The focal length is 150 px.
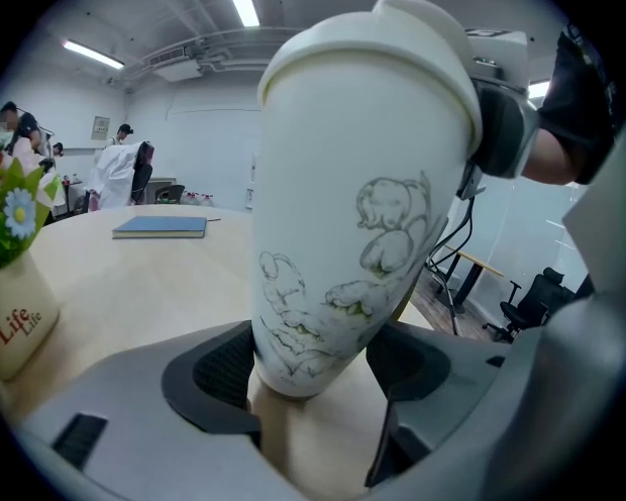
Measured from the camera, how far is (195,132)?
80.49 inches

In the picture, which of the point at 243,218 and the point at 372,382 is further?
the point at 243,218

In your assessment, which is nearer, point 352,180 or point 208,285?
point 352,180

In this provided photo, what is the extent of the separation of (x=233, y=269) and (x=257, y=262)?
0.682 feet

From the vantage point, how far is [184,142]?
2081 millimetres

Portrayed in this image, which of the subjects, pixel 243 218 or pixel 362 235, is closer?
pixel 362 235

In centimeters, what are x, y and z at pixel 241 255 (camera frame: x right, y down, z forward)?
(-13.6, 0.9, 27.6)

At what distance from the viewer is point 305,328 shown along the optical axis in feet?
0.162

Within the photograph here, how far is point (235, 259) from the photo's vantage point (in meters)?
0.257

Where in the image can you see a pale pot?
[18, 313]

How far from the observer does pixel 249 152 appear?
2.313m

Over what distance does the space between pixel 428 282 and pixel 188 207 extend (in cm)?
386.7

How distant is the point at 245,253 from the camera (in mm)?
287

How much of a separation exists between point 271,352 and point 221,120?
355.4 centimetres

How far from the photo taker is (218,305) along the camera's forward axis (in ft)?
0.508

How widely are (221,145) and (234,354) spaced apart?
10.992 feet

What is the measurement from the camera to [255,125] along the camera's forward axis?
2.148m

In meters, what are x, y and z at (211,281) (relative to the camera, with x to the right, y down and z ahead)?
(-0.141, 0.044, 0.188)
